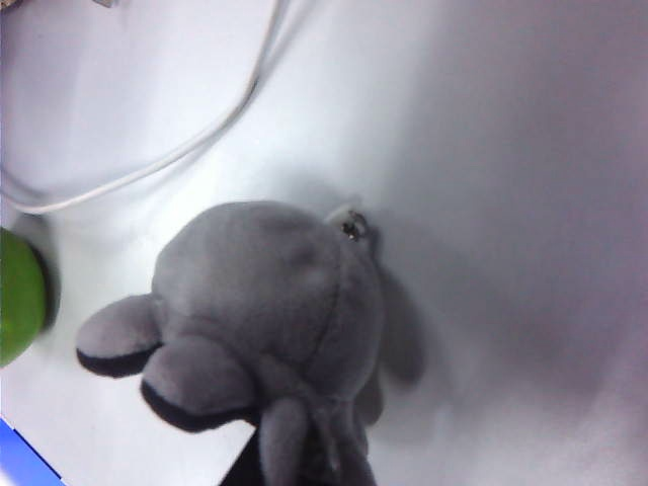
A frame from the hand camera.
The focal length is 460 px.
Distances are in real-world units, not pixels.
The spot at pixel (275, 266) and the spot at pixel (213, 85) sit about 3.6 inches from each other.
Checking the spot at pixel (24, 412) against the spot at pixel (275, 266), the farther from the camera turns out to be the spot at pixel (24, 412).
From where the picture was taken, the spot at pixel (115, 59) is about 7.4 inches away.
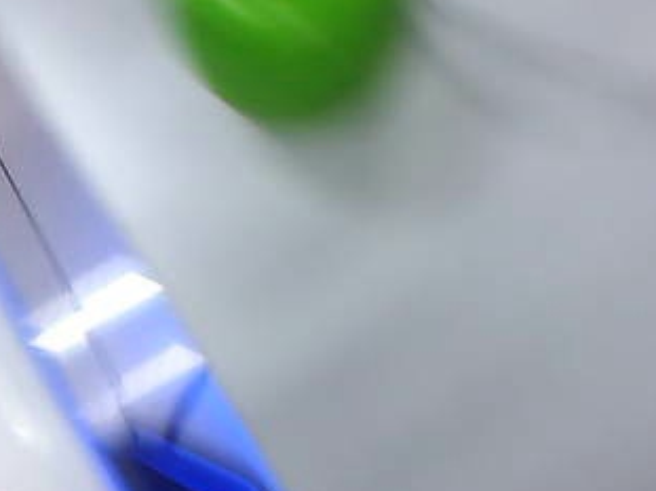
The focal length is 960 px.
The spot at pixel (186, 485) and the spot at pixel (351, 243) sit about 3.8 inches from each other.
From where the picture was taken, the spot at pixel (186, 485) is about 12.2 inches away.
